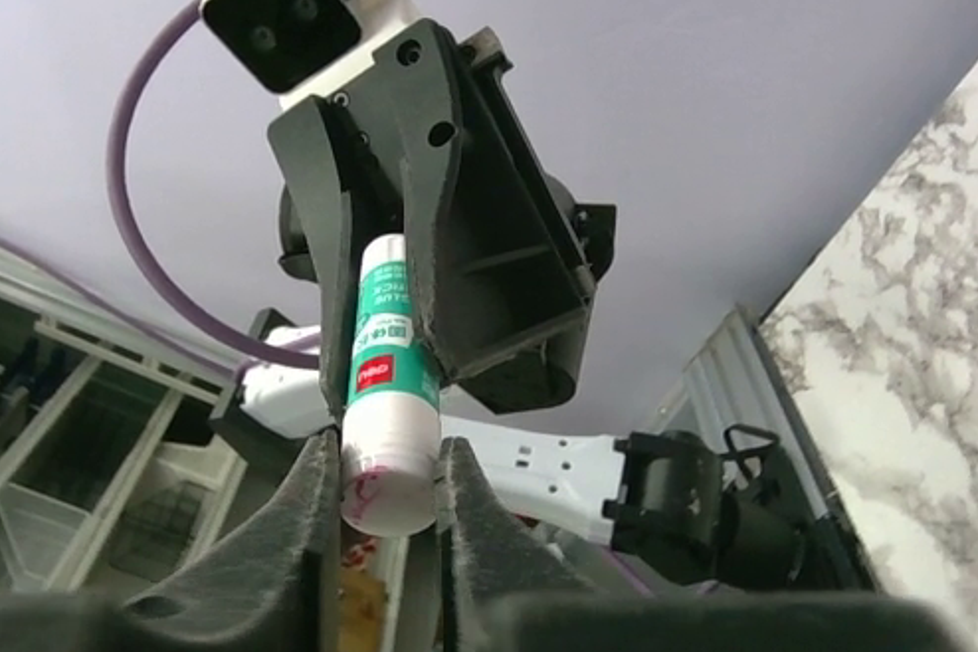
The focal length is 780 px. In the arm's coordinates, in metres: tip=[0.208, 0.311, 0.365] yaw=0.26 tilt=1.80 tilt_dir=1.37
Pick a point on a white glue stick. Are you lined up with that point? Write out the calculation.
White glue stick: at (391, 429)
Where the gripper would land if it went straight down: (403, 452)
Gap right in the image ≈ 0.005 m
Gap up in the image ≈ -0.003 m
Image right, in the arm's axes = (cos(yaw), sin(yaw)) = (cos(0.26), sin(0.26)) = (0.966, 0.257)
Image up, in the arm's axes = (-sin(yaw), cos(yaw)) = (-0.257, 0.966)
Move = gap right × image right + gap up × image up = 0.005 × (0.966, 0.257) + (-0.003) × (-0.257, 0.966) = (0.006, -0.002) m
Target = tip + move = (0.208, 0.311) + (0.006, -0.002) = (0.214, 0.309) m
Distance to move = √(0.006² + (-0.002)²) = 0.006 m
Lined up (within 0.02 m)? 0.006 < 0.02, so yes
